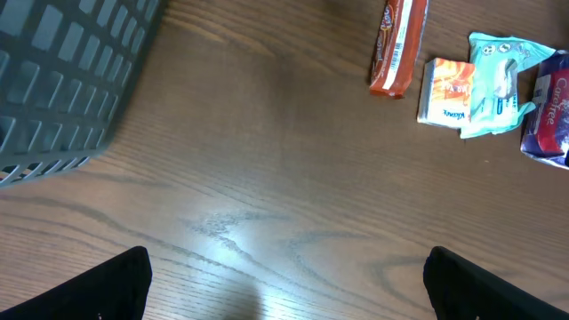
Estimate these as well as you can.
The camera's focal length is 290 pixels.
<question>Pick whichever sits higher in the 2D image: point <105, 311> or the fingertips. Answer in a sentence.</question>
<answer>In the 2D image, the fingertips appear higher than point <105, 311>.</answer>
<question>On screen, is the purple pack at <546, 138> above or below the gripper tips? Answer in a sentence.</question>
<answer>In the photo, the purple pack at <546, 138> is above the gripper tips.</answer>
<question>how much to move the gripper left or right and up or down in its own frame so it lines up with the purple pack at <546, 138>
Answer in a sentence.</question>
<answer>In the gripper's own frame, pointing the fingers straight at the purple pack at <546, 138> calls for a shift of 29.4 centimeters to the right and 4.8 centimeters down.</answer>
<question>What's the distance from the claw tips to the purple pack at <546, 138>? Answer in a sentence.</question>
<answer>Measured at the fingertips, my distance to the purple pack at <546, 138> is 37.8 centimeters.</answer>
